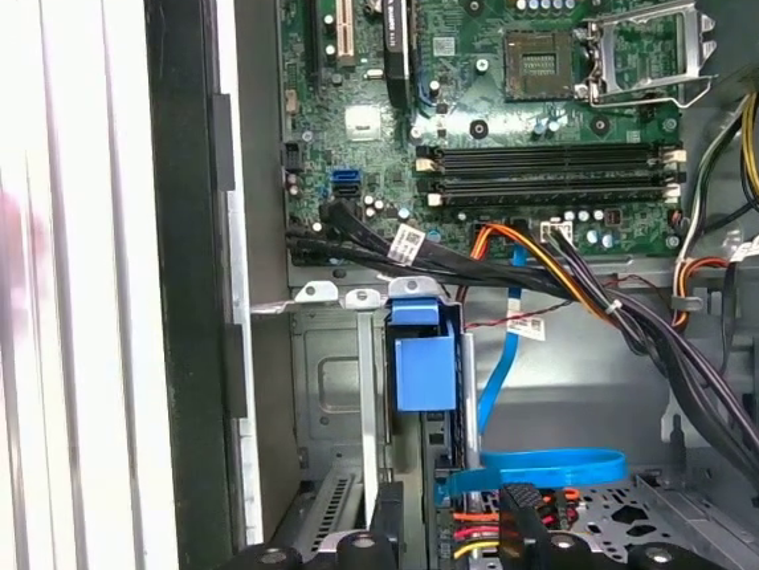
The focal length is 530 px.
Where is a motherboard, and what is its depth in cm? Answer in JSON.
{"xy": [440, 112], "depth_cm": 32.5}
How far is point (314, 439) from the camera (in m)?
0.345
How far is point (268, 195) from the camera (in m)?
0.284
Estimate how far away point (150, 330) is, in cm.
17.3
